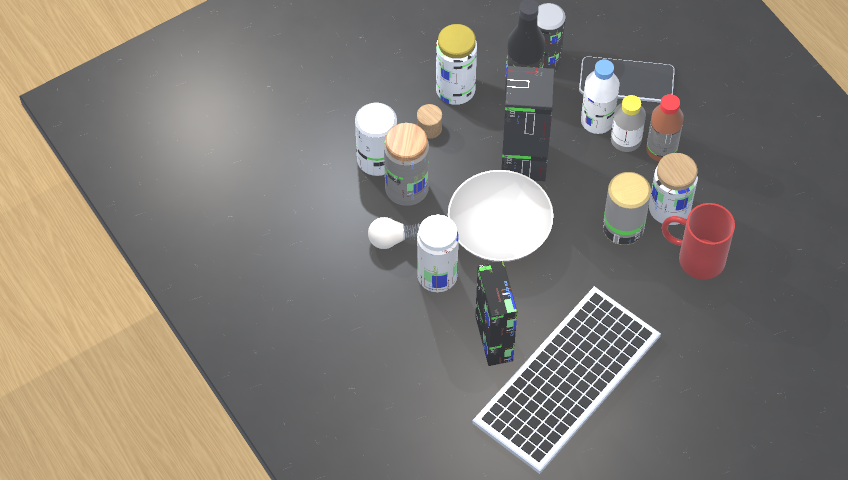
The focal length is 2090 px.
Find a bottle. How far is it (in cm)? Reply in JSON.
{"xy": [628, 124], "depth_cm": 333.9}
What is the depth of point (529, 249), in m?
3.287
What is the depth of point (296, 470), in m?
3.122
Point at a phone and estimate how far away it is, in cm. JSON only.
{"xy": [635, 78], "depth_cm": 346.7}
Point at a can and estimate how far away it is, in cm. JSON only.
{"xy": [373, 136], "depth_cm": 327.7}
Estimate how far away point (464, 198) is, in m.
3.330
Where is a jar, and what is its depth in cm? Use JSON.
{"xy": [673, 187], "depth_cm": 323.5}
